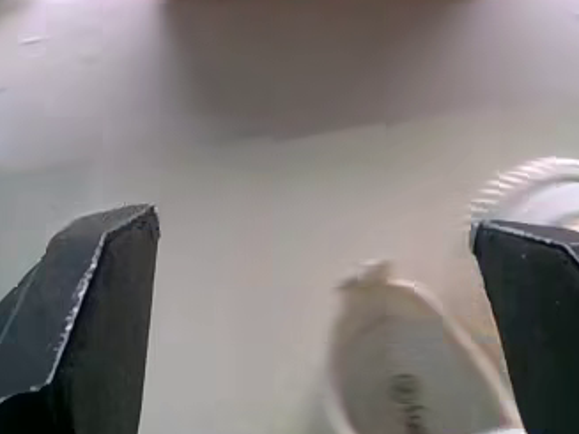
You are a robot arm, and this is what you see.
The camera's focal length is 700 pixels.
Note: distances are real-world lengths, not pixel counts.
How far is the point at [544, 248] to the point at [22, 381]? 5.9 cm
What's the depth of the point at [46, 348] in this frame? 6.2 cm
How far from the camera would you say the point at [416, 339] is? 21.2 cm
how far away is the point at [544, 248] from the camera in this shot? 8.4 cm
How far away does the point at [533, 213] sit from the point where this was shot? 22.9 cm
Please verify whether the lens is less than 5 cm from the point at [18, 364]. Nope
